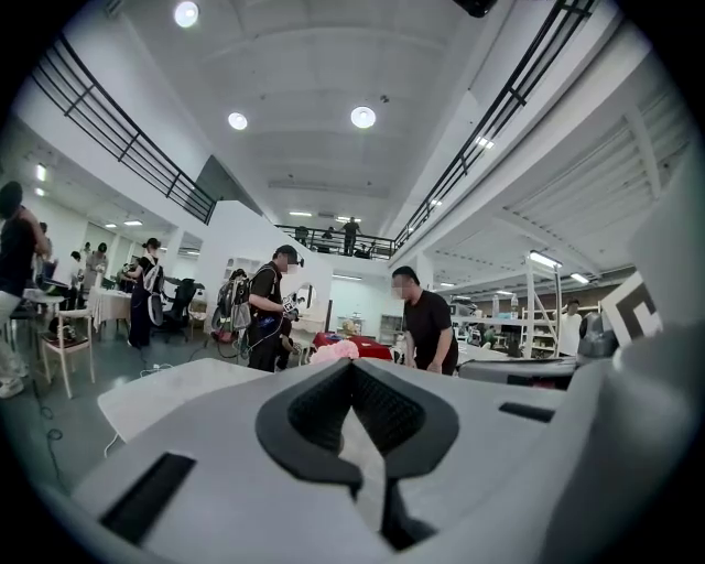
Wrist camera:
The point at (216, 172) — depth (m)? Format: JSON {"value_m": 3.70}
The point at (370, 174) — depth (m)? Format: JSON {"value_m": 5.40}
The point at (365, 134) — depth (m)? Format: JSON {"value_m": 3.84}
